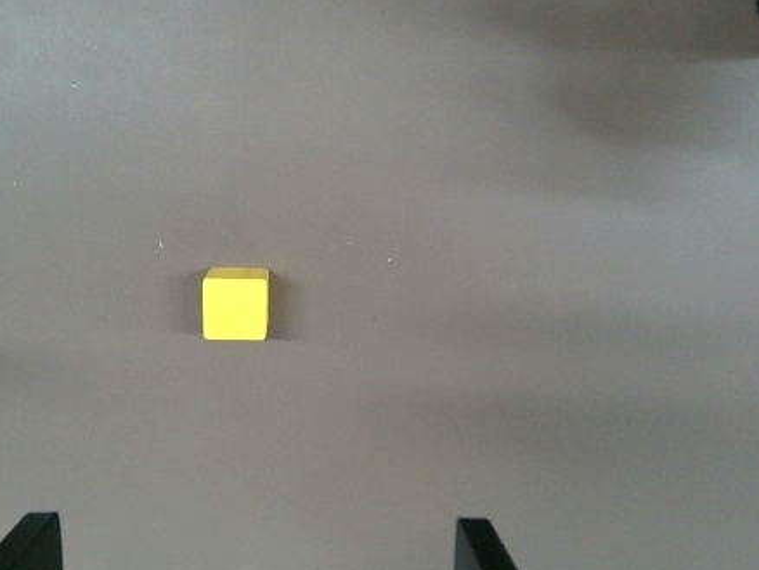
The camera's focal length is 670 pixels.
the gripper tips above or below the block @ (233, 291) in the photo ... below
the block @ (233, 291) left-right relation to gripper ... left
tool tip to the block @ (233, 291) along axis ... 36.0 cm
